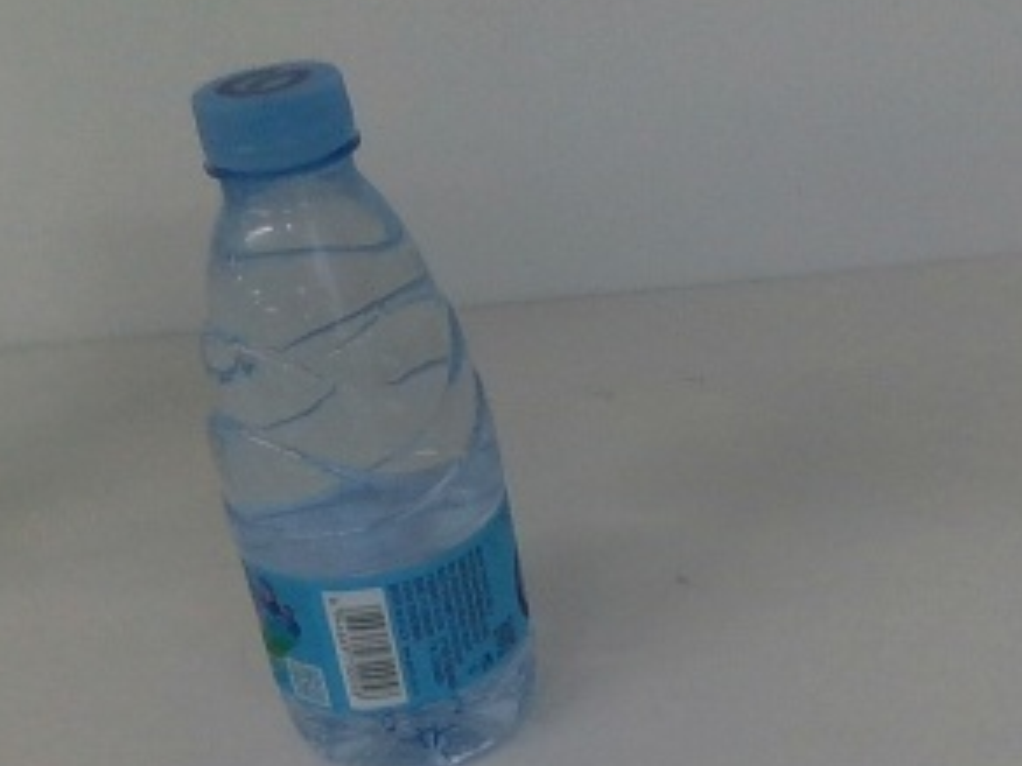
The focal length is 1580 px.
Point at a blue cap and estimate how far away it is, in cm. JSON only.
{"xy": [274, 113], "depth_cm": 31.3}
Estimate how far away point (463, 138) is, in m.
0.616
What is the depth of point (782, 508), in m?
0.483
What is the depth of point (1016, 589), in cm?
43.1
